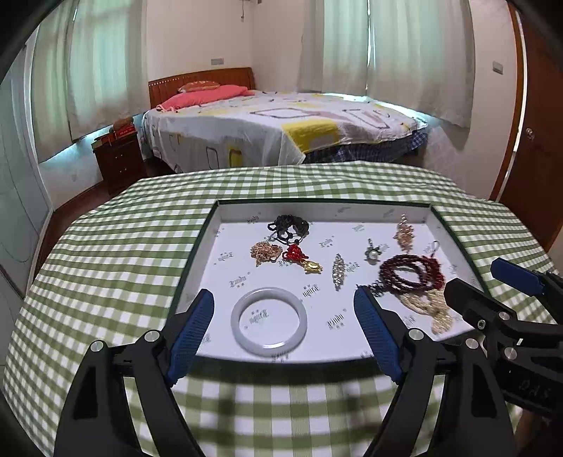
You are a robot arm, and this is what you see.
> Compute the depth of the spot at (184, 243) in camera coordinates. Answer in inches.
Depth: 10.8 inches.
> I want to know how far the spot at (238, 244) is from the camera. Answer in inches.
10.7 inches or so.
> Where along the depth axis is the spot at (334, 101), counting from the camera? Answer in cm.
Somewhere near 129.3 centimetres.
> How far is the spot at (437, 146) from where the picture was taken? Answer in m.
I'd estimate 1.271 metres.
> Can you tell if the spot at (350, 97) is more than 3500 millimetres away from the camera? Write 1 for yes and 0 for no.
0
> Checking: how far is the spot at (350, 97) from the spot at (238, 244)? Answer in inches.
It comes to 75.8 inches.
